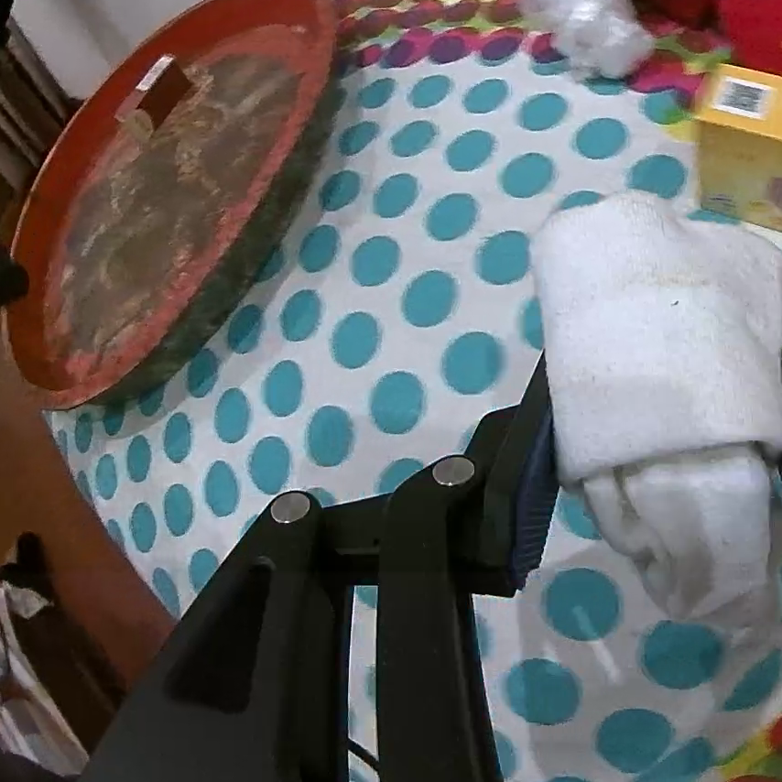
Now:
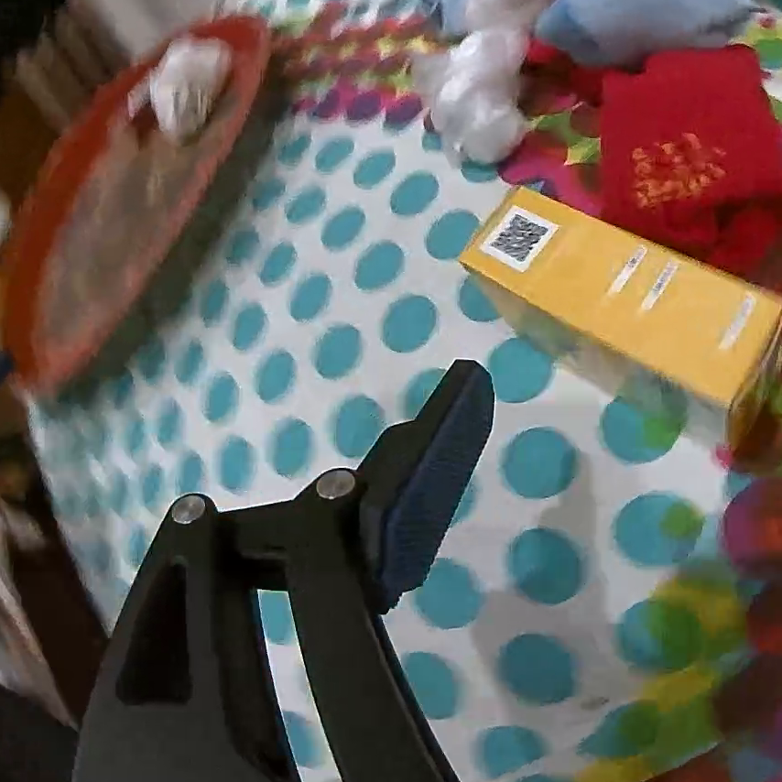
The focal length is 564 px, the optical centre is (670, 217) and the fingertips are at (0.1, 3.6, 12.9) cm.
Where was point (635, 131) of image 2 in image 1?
[772, 32]
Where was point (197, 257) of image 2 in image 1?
[281, 212]
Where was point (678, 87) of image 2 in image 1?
out of view
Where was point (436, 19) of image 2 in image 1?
out of view
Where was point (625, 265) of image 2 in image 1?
out of view
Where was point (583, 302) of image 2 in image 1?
out of view
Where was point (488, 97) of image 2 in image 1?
[619, 17]
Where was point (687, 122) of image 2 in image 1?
out of view
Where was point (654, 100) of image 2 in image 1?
[780, 9]
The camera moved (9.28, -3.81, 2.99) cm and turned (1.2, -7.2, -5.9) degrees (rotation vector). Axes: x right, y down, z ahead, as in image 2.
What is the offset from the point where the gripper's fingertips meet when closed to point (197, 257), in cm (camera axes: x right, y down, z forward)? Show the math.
In image 1: (281, 212)
Lens distortion: too large to triangulate
Depth ~ 21.4 cm
Right of the camera ~ -24.5 cm
Down from the camera ~ 2.1 cm
From the fingertips = (right, down, depth) - fingertips = (-24.5, 2.1, 21.4) - (0.1, 3.6, 12.9) = (-24.6, -1.5, 8.5) cm
Between the fingers? no
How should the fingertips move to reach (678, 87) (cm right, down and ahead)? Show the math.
In image 1: out of view, so can't triangulate
Depth ~ 19.5 cm
Right of the camera = (x - centre x) * depth / focal length = (678 - 670) * 19.5 / 564 = 0.3 cm
Down from the camera = (y - centre y) * depth / focal length = (87 - 217) * 19.5 / 564 = -4.5 cm
From the fingertips = (right, down, depth) - fingertips = (0.3, -4.5, 19.5) - (0.1, 3.6, 12.9) = (0.2, -8.1, 6.6) cm
Between the fingers? no
